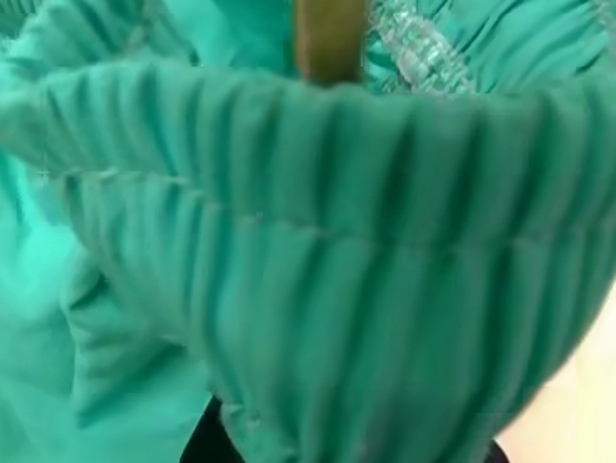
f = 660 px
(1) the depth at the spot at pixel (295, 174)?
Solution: Depth: 54 mm.
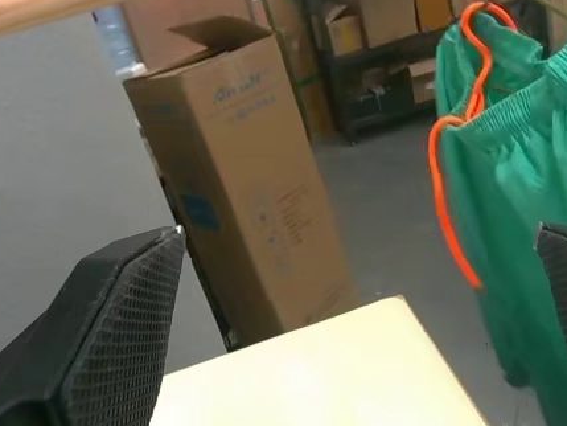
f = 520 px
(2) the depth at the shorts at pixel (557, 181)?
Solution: Depth: 320 mm.
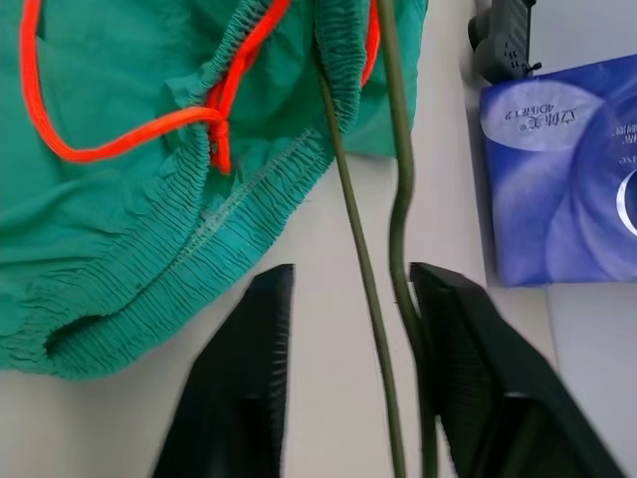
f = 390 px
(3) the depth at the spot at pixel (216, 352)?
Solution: Depth: 65 mm.
